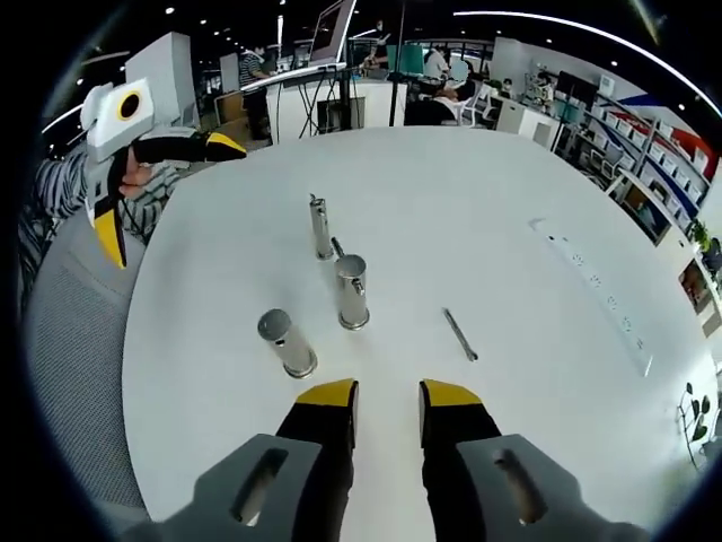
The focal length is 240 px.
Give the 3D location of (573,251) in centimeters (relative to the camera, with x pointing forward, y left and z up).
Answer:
(27.1, -30.3, 3.8)

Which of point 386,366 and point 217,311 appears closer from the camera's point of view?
point 386,366

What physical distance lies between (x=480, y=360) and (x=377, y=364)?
3.33 inches

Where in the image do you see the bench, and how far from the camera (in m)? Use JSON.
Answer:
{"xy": [542, 169], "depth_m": 0.473}

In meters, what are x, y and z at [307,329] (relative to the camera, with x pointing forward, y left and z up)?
(0.190, 0.057, -0.044)

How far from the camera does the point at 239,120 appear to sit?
11.150 feet

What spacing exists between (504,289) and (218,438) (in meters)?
0.30

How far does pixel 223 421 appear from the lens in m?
0.13

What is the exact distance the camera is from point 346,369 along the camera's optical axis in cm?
17.0

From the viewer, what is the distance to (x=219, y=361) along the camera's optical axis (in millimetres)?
162

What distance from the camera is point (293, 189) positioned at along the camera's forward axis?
0.33m

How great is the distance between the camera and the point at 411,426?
0.14m

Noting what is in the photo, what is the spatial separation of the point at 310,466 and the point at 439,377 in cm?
13.7

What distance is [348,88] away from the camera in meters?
0.62

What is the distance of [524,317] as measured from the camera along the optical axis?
20.1cm

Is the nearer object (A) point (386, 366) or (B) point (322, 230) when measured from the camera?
(A) point (386, 366)

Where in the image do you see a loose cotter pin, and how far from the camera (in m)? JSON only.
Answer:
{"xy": [459, 334], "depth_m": 0.189}

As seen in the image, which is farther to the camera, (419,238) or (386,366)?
(419,238)

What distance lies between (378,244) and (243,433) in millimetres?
222

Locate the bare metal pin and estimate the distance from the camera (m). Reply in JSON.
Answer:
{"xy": [285, 341], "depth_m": 0.122}
